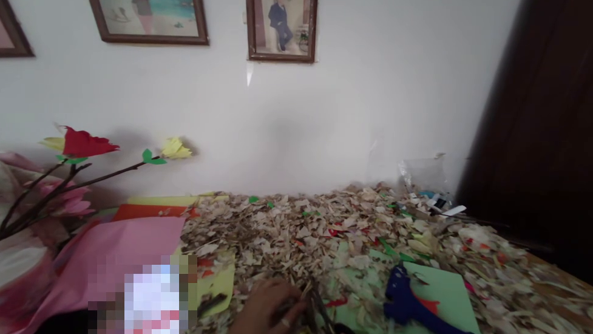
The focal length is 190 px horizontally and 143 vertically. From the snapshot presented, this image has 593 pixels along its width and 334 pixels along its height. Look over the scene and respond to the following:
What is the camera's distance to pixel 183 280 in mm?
469

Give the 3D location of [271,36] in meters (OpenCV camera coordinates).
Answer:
(-0.054, -0.377, 0.368)

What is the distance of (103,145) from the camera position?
1.077 ft

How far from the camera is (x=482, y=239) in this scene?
49.4 centimetres

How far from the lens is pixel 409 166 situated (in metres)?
0.642

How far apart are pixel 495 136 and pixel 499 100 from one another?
0.133m

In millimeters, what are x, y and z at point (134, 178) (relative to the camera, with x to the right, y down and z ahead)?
(-454, 40, 529)

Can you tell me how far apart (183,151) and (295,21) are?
455 millimetres

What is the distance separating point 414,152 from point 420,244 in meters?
0.349

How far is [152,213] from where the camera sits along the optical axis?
1.647ft

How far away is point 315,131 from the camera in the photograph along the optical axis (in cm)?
56.1

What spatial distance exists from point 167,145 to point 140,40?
0.943ft

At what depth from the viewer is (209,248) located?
404mm

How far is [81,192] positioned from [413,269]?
0.705m

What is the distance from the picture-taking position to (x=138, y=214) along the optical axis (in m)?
0.494

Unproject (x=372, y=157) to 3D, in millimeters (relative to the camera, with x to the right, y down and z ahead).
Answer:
(234, -43, 612)

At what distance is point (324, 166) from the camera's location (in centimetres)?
60.4

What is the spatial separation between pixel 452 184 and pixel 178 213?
86.9 cm
